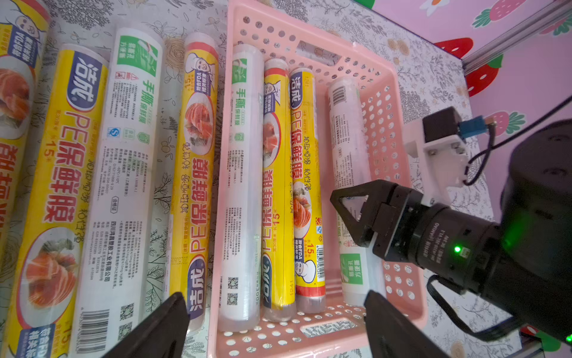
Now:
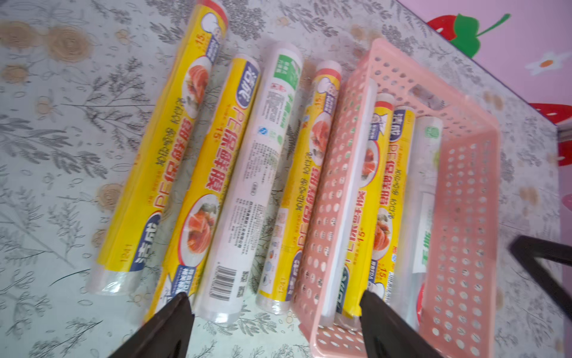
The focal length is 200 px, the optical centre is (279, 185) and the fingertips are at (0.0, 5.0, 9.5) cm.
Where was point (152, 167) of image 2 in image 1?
out of view
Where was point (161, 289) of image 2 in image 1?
out of view
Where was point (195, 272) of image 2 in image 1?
[56, 329]
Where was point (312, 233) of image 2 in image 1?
[214, 232]
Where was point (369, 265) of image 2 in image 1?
[293, 246]
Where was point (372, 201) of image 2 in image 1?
[282, 178]
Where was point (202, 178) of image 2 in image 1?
[37, 212]
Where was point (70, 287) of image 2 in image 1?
out of view
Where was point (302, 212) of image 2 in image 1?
[190, 213]
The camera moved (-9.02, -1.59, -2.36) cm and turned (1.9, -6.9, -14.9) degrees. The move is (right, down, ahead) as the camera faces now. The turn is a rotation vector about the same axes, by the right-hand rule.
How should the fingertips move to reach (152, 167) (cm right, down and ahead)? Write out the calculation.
In image 1: out of view, so can't triangulate
Estimated depth ~ 18.7 cm
Right of the camera ~ -11.9 cm
Down from the camera ~ -1.5 cm
Offset = (right, down, depth) - fingertips = (-11.9, -1.5, 18.7) - (0.0, 5.0, 9.5) = (-11.9, -6.5, 9.2) cm
Between the fingers? no
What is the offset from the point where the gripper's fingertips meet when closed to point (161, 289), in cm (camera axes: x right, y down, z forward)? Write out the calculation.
In image 1: out of view, so can't triangulate
Estimated depth ~ 17.8 cm
Right of the camera ~ -10.5 cm
Down from the camera ~ 8.7 cm
Offset = (right, down, depth) - fingertips = (-10.5, 8.7, 17.8) - (0.0, 5.0, 9.5) = (-10.5, 3.7, 8.3) cm
Between the fingers? no
